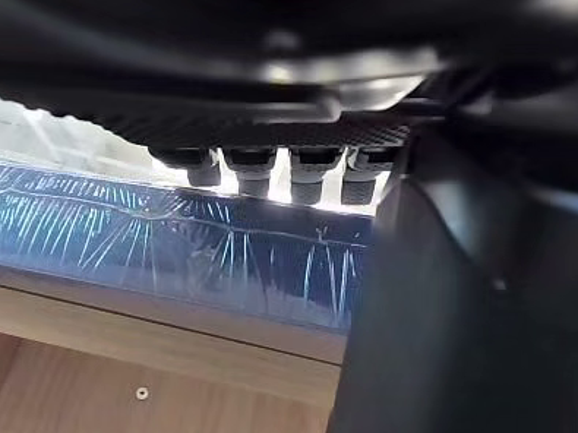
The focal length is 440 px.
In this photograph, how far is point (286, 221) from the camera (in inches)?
4.98

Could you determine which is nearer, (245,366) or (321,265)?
(321,265)

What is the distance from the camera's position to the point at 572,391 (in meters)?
0.045

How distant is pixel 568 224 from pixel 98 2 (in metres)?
0.053

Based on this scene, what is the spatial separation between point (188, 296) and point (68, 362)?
0.339 meters

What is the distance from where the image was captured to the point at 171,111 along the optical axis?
0.199 ft

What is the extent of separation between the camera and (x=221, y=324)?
14.1 centimetres

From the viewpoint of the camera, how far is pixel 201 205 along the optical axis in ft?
0.435

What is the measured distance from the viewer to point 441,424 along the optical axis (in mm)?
52

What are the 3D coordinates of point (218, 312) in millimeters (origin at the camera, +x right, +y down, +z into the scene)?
(-20, 27, 124)

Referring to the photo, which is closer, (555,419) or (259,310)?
(555,419)

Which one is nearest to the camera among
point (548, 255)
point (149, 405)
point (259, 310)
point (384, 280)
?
point (548, 255)

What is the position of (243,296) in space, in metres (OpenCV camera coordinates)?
(-0.013, 0.022, 0.121)

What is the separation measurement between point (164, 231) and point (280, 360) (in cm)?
6.6

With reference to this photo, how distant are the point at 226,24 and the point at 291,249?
0.082 metres

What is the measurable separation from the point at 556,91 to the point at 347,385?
0.052 metres

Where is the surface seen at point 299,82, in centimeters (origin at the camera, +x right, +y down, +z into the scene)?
(0.1, -1.6, 5.3)

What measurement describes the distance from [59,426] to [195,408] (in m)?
0.115

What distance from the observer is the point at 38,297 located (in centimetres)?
16.6

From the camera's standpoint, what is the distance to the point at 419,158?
6.4 centimetres

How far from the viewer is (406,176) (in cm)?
6.6

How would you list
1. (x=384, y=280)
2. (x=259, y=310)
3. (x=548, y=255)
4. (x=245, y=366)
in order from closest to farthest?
(x=548, y=255) < (x=384, y=280) < (x=259, y=310) < (x=245, y=366)
